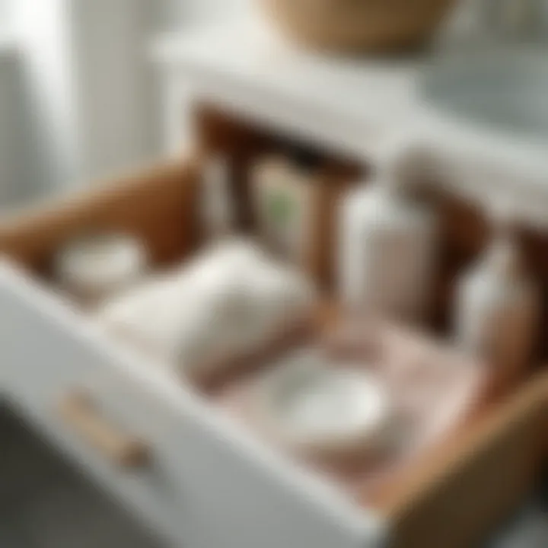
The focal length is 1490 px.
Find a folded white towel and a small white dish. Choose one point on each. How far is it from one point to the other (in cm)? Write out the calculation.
Folded white towel: pixel (209, 305), depth ~ 125.4 cm
Small white dish: pixel (326, 407), depth ~ 121.1 cm
Difference in the image plane ~ 12.7 cm
Depth difference = 125.4 - 121.1 = 4.3 cm
Straight-line distance = sqrt(difference in the image plane**2 + depth difference**2) = sqrt(12.7**2 + 4.3**2) = 13.4 cm
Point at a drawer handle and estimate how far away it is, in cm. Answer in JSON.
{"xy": [102, 431], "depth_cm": 117.5}
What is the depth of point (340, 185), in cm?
139.8
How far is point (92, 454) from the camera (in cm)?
125.1
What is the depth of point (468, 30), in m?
1.527
